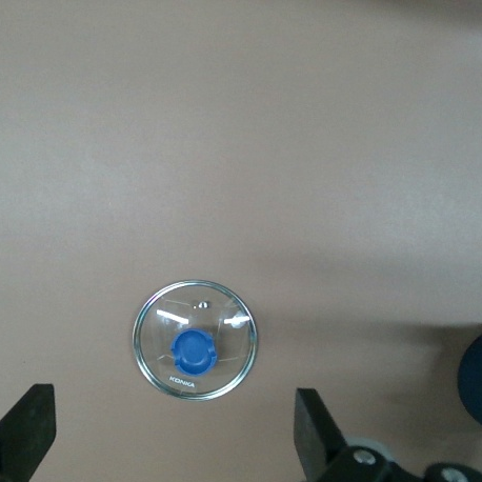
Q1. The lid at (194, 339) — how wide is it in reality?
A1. 6.7 inches.

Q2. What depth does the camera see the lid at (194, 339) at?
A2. 20.6 inches.

